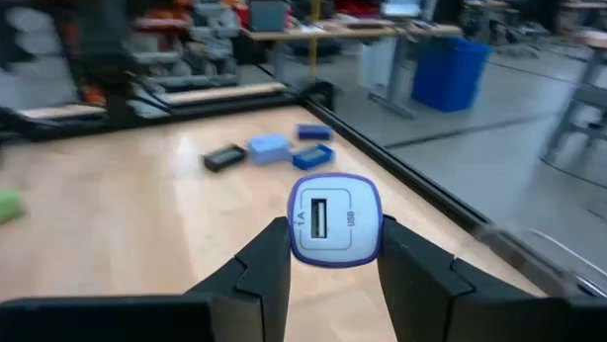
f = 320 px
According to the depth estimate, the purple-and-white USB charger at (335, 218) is 0.10m from the camera.
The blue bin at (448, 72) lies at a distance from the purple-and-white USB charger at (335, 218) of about 3.10m.
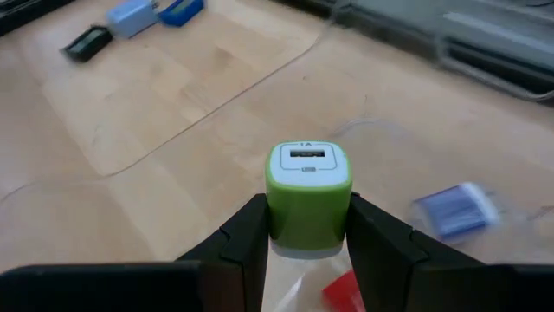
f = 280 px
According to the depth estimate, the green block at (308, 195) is 0.09m from the camera.
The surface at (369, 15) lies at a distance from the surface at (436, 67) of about 0.10m.
